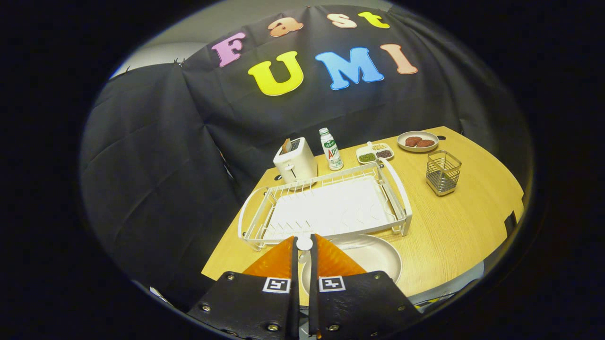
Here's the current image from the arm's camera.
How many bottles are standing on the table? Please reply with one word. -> One
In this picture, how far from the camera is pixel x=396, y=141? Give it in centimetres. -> about 65.7 cm
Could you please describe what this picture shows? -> A fisheye view shows a gripper with orange fingers in front of a wooden table holding a white dish rack, a toaster, a bottle and plates, with colourful letters on a black curtain behind.
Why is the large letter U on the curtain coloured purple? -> The large letter U is in fact yellow, not purple.
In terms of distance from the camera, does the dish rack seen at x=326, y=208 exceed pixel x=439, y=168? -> yes
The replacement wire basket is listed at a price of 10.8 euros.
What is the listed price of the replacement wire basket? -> 10.8 euros
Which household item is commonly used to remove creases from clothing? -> An iron
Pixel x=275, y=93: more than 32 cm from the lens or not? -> yes
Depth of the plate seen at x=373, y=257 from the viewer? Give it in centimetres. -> about 24.0 cm
